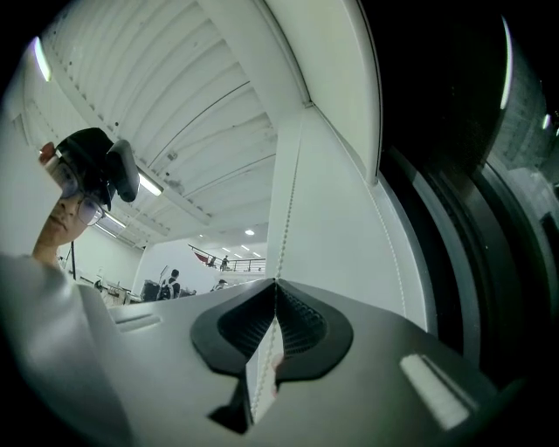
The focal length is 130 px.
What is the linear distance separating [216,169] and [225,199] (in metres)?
0.523

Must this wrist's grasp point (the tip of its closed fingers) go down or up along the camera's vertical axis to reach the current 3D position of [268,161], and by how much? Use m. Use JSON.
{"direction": "up", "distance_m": 0.658}

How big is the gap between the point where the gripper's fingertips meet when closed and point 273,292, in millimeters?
14

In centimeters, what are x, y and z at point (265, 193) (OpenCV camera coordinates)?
(-20.6, -33.2, 171.8)

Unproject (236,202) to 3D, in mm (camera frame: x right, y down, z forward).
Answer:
(-658, -242, 1889)

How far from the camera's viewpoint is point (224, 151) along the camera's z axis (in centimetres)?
124.2

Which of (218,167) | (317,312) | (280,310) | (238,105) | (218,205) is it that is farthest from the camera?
(218,205)

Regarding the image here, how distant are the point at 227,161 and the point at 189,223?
5.895ft

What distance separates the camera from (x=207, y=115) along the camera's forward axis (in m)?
0.918

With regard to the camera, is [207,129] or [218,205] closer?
[207,129]

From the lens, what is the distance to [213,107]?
86.7 cm

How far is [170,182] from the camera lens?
116.3 centimetres

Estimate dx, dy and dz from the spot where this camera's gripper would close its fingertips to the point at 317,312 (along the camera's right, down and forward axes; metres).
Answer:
(0.026, -0.004, -0.047)

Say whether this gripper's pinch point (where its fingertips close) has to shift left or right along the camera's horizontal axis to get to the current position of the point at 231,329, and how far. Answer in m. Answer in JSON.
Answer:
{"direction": "left", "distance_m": 0.019}

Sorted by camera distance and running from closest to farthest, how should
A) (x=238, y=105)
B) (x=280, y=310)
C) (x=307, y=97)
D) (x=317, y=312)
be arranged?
1. (x=317, y=312)
2. (x=280, y=310)
3. (x=307, y=97)
4. (x=238, y=105)

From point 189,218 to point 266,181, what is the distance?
184.8cm

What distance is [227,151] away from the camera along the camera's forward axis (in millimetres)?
1245

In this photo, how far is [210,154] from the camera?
126.9cm

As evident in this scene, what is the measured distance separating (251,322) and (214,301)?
2.8 centimetres

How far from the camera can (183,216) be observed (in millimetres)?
2290

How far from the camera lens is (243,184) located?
1.617 m

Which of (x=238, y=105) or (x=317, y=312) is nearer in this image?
(x=317, y=312)

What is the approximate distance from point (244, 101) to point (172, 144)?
0.961 m

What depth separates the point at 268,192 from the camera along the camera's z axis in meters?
1.707

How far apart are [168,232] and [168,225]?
305mm

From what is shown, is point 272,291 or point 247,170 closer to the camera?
point 272,291

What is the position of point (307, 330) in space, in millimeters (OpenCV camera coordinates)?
(16, 66, 63)
